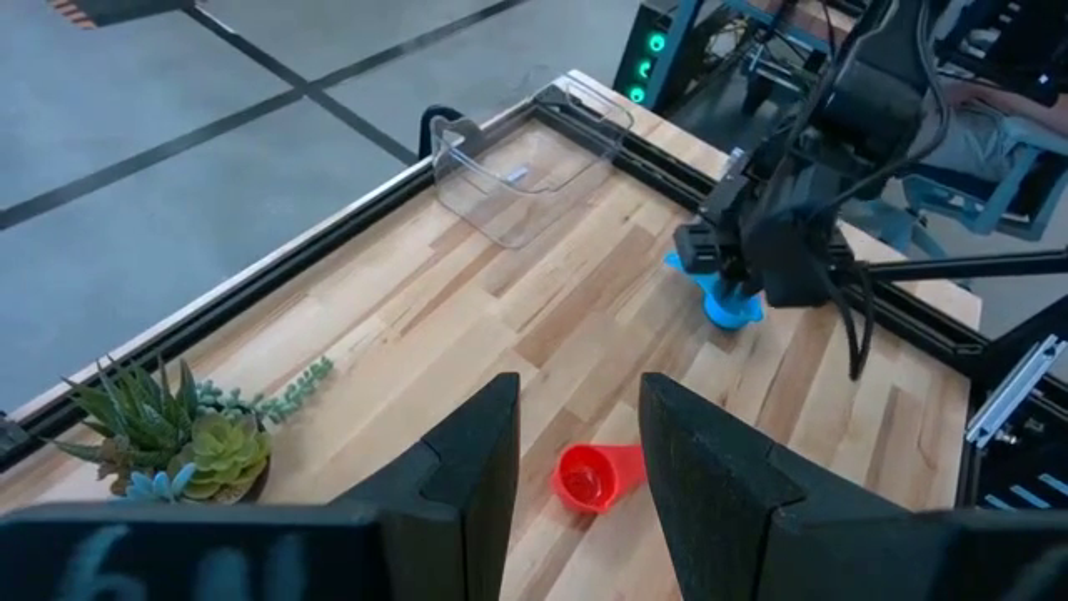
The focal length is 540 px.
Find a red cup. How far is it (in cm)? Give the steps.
Location: (598, 473)
Opposite edges: (598, 446), (598, 511)
Span in the image = 511 − 446 = 65 px
Physical span ≈ 5.8 cm
Distance = focal length × physical span ÷ span in the image = 540 × 5.8 ÷ 65 = 48.2 cm
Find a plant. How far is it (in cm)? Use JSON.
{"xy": [157, 489], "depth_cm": 35.1}
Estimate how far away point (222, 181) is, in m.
1.773
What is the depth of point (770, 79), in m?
2.379
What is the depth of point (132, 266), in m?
1.518
